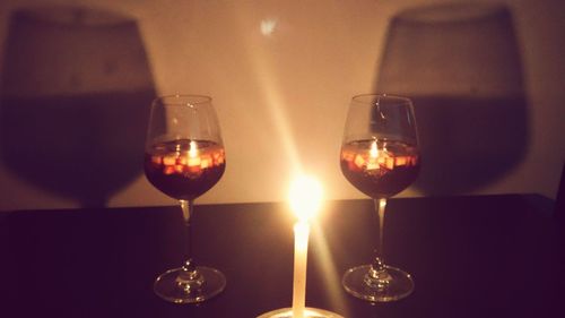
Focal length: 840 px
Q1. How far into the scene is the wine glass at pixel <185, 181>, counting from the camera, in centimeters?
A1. 84.2

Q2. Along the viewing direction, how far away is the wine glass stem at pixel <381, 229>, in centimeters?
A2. 87.5

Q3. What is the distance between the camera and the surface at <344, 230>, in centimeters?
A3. 98.2

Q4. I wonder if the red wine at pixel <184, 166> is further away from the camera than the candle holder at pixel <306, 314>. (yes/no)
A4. Yes.

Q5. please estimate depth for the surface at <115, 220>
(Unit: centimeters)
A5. 100.2

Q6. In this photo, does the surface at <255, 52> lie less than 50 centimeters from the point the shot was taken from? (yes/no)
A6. No.

